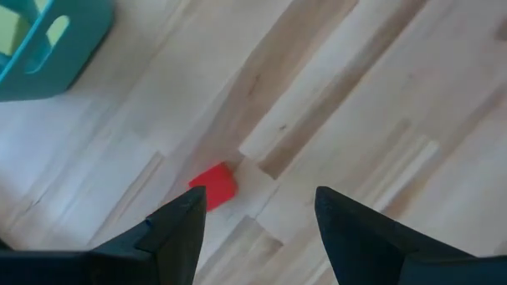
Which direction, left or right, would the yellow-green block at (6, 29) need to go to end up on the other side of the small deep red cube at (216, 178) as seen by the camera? right
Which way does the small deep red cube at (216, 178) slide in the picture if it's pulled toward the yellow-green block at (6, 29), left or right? left
